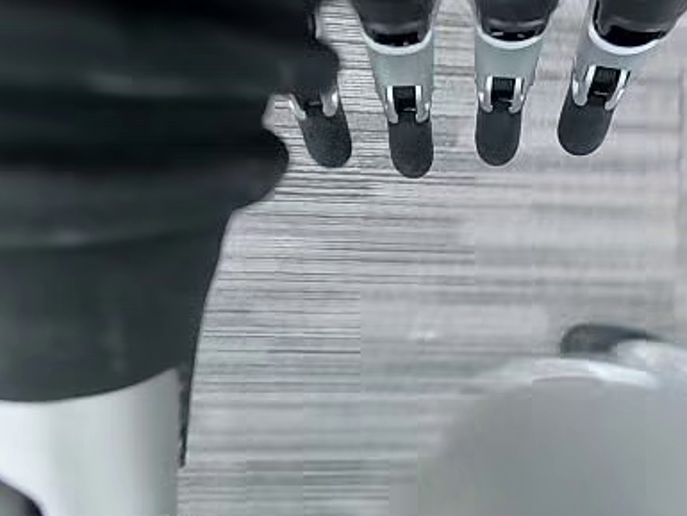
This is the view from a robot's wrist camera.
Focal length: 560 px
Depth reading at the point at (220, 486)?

0.598 m

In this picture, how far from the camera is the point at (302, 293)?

0.604 m

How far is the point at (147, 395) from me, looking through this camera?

0.075 m

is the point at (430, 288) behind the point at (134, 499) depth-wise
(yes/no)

yes

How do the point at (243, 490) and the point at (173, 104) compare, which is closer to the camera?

the point at (173, 104)

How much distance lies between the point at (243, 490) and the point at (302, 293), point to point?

0.215 m

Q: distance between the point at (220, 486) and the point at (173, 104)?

0.606 m

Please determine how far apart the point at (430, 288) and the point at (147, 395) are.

0.529 m

